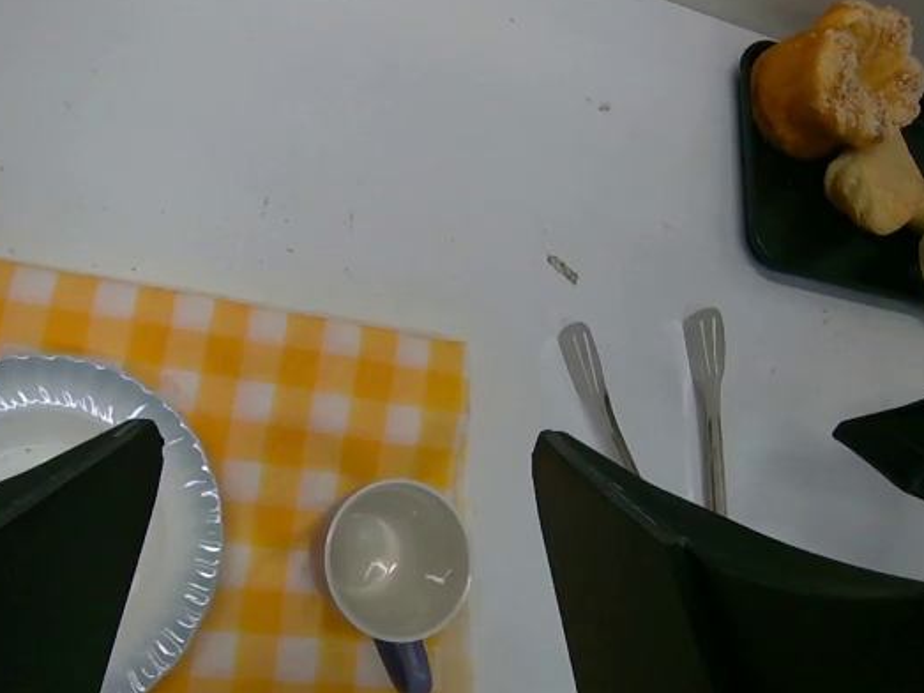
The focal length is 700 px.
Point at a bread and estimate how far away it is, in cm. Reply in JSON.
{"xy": [836, 85], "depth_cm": 57.2}
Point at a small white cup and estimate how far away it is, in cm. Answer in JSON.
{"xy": [393, 545], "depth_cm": 42.3}
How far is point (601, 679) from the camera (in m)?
0.108
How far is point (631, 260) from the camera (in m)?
0.572
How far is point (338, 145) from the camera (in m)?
0.529
